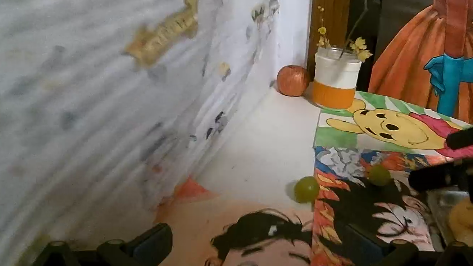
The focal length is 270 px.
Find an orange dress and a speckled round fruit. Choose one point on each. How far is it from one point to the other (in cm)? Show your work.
Orange dress: pixel (443, 27), depth ≈ 56.5 cm
Speckled round fruit: pixel (307, 187), depth ≈ 25.7 cm
Offset across the image ≈ 64.6 cm
Depth offset = 56.5 − 25.7 = 30.8 cm
Total distance = √(offset across the image² + depth offset²) = √(64.6² + 30.8²) = 71.6 cm
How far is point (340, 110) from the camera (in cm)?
47.5
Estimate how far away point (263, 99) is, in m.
0.487
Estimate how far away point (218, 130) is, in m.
0.264
